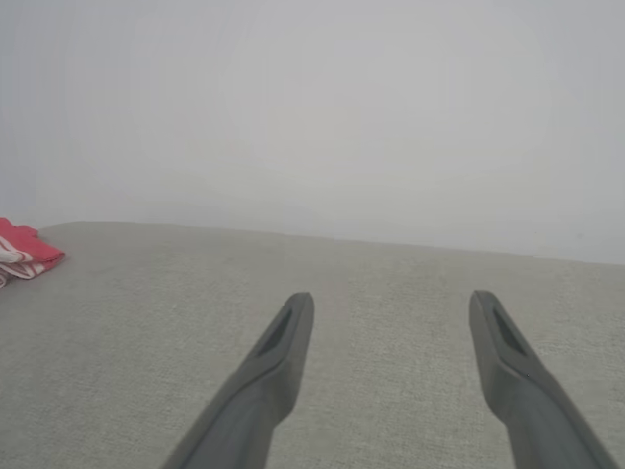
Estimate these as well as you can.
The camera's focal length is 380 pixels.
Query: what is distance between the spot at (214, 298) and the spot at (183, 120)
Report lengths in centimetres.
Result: About 38.5 centimetres
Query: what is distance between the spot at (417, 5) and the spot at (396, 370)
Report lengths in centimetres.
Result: About 43.4 centimetres
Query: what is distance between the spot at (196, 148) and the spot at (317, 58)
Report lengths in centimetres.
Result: About 26.1 centimetres
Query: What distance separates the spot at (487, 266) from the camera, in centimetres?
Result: About 38.8 centimetres
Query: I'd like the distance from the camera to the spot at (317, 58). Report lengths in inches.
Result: About 21.2 inches
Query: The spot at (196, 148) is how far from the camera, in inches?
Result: About 26.7 inches
